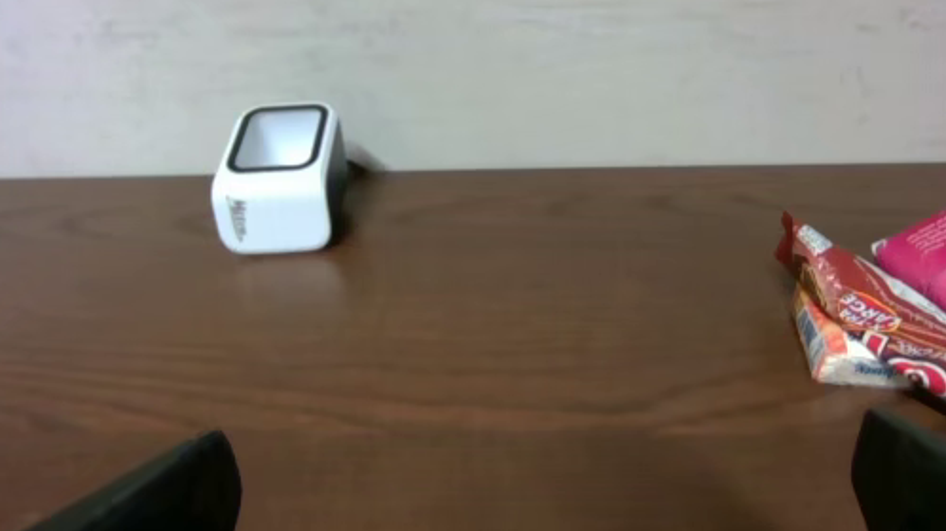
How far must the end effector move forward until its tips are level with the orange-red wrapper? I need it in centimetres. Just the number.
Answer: 22.4
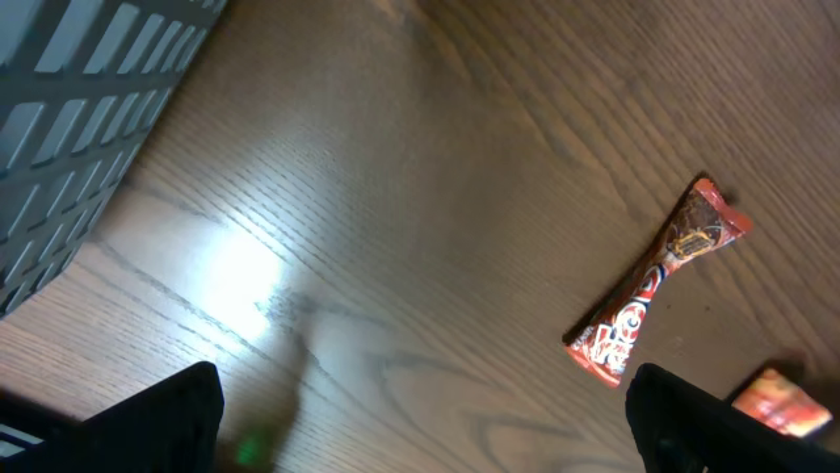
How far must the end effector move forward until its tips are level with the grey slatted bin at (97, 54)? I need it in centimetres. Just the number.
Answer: 9.2
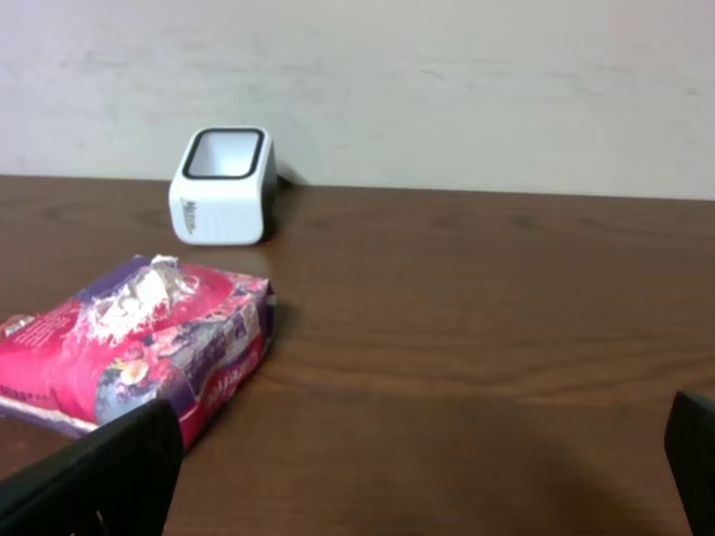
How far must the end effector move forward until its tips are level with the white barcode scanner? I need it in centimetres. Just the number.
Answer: 36.9
